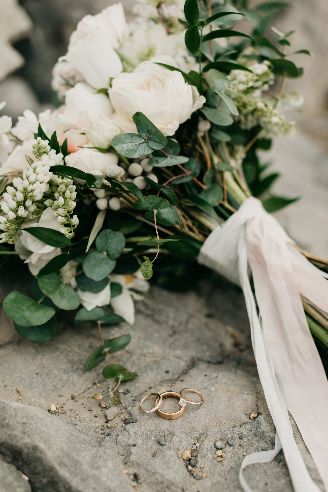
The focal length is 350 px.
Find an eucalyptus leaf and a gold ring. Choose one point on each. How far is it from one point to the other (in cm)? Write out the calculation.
Eucalyptus leaf: pixel (26, 310), depth ≈ 27.4 cm
Gold ring: pixel (166, 413), depth ≈ 25.6 cm
Offset in the image plane ≈ 13.2 cm
Depth offset = 27.4 − 25.6 = 1.8 cm
Distance = √(offset in the image plane² + depth offset²) = √(13.2² + 1.8²) = 13.3 cm
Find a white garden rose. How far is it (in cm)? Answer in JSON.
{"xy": [155, 95], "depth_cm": 27.1}
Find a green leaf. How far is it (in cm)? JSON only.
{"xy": [224, 34], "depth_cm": 28.2}
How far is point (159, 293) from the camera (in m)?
0.384
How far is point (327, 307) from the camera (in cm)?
27.8
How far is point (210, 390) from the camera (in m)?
0.281
